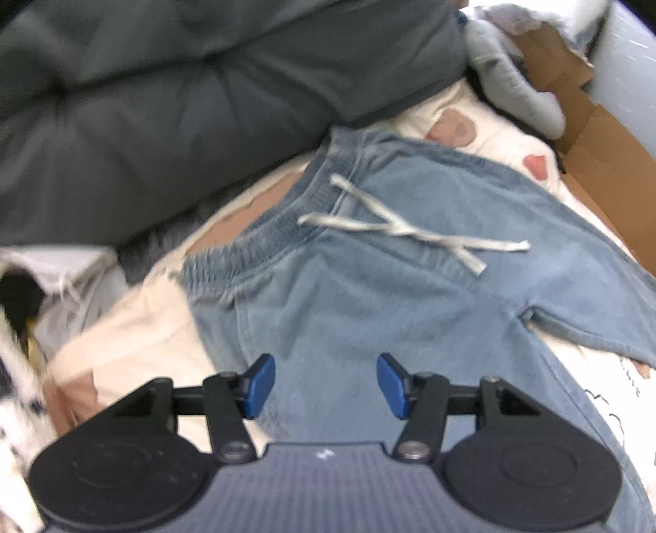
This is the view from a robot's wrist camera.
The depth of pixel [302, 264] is 31.0 centimeters.
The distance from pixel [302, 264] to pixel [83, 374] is 26.4 centimeters.
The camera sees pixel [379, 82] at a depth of 35.5 centimeters.
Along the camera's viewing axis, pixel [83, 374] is 22.3 centimeters out.
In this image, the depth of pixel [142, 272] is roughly 32.0 centimeters.
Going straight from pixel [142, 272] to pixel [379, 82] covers 39.9 centimeters.
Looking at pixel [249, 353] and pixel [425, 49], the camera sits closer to pixel [249, 353].
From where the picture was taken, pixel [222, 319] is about 28.0 centimeters away.
